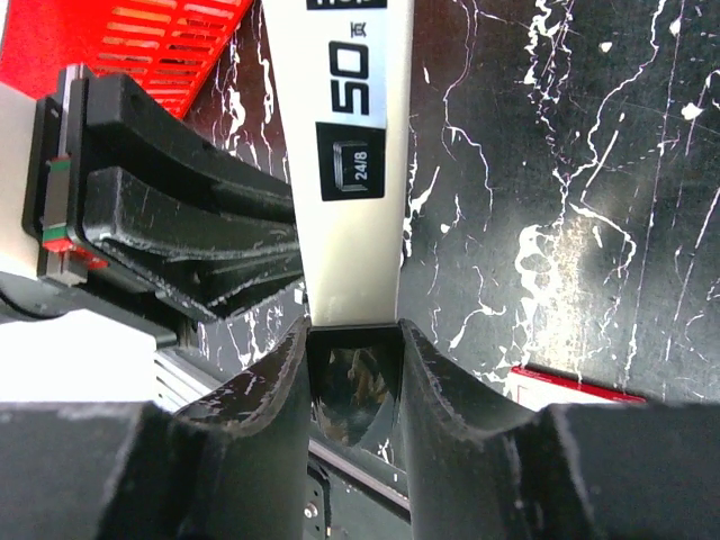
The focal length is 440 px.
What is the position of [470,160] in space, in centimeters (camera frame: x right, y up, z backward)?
(6.3, 6.8, -26.2)

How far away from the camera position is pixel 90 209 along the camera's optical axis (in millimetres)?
126

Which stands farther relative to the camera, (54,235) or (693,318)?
(693,318)

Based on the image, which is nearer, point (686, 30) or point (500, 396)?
point (500, 396)

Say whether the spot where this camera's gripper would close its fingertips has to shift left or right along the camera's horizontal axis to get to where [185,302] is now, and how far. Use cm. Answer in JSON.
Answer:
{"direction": "left", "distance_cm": 7.1}

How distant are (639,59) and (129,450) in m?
0.243

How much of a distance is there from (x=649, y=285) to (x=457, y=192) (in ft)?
0.379

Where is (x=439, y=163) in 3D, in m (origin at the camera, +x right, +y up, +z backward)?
(0.047, 0.070, -0.278)

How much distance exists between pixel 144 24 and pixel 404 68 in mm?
338

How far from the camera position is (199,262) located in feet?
0.606

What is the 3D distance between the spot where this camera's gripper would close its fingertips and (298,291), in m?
0.253

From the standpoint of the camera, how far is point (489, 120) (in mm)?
250

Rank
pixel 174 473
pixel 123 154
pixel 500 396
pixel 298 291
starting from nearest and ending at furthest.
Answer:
pixel 174 473 → pixel 500 396 → pixel 123 154 → pixel 298 291

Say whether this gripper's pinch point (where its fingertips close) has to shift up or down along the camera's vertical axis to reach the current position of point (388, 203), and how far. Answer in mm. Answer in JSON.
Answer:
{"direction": "up", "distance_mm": 37}

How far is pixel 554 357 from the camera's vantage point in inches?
9.76

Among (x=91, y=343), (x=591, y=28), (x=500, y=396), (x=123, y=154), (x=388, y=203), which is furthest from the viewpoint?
(x=91, y=343)

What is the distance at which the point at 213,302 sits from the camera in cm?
19.3

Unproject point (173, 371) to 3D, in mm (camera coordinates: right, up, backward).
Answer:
(-280, -143, -645)

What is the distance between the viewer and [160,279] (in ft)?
0.516

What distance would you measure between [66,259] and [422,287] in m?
0.218

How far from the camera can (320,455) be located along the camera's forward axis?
0.073 m

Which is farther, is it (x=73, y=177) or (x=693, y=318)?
(x=693, y=318)

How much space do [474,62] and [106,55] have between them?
0.292 metres

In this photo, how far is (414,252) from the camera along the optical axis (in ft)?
0.996

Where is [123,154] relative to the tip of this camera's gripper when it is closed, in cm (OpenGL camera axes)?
(-8.1, 6.1, -0.1)

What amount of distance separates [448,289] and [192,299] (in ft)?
0.545

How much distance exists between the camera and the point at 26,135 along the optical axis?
5.21 inches
